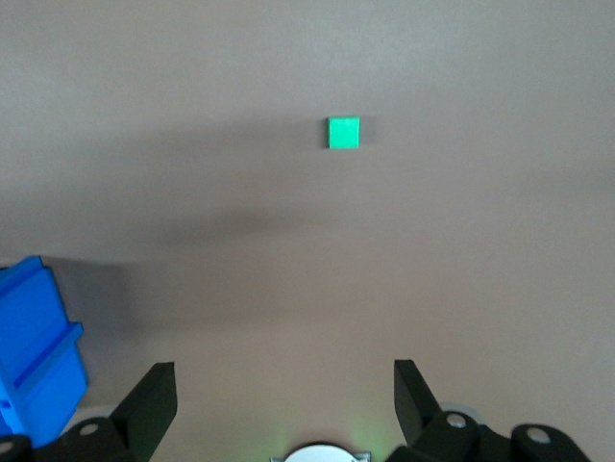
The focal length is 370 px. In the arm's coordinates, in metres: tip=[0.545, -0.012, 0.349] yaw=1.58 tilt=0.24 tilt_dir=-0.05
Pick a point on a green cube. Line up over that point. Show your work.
Green cube: at (344, 129)
Going straight down, the gripper lands at: (302, 183)
Offset right in the picture ≈ 0.052 m
Offset up in the picture ≈ 0.072 m
Picture right, in the arm's axes = (cos(yaw), sin(yaw)) = (cos(1.58), sin(1.58)) = (-0.009, 1.000)
Picture up, in the arm's axes = (-sin(yaw), cos(yaw)) = (-1.000, -0.009)
Move = offset right * picture right + offset up * picture up = 0.052 * (-0.009, 1.000) + 0.072 * (-1.000, -0.009) = (-0.072, 0.051) m
New position = tip + move = (0.545, -0.012) + (-0.072, 0.051) = (0.473, 0.039) m
Length of the move = sqrt((-0.072)^2 + 0.051^2) = 0.088 m
Lined up already (within 0.02 m)? 0.088 >= 0.02, so no
